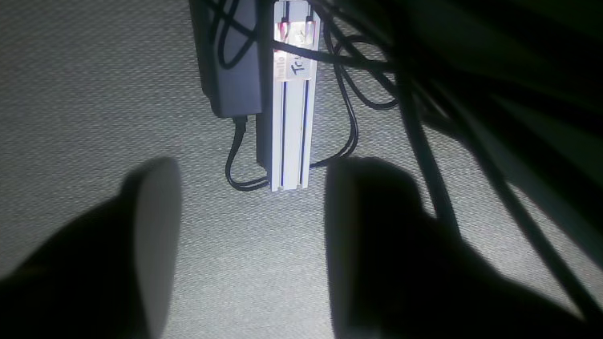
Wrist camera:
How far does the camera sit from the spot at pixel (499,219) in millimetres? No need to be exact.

891

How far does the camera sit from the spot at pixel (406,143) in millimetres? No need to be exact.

740

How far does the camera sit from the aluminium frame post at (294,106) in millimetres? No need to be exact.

600

